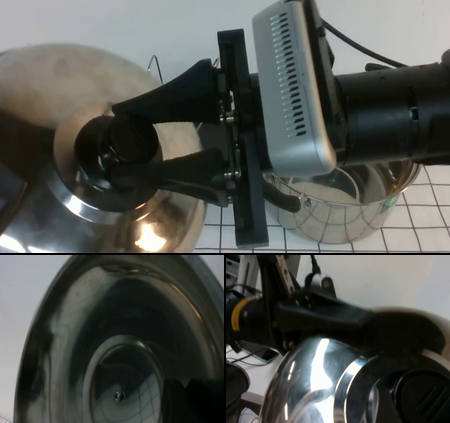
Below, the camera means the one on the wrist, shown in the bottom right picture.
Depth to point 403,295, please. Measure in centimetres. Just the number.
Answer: 57.9
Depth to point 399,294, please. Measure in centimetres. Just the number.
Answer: 58.1
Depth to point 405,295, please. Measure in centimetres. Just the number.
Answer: 57.7
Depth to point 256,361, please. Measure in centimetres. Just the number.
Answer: 68.8
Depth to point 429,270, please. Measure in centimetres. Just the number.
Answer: 54.0
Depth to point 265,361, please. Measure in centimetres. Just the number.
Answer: 69.2
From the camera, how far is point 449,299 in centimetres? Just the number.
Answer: 54.4
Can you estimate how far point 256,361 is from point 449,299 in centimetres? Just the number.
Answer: 59.0
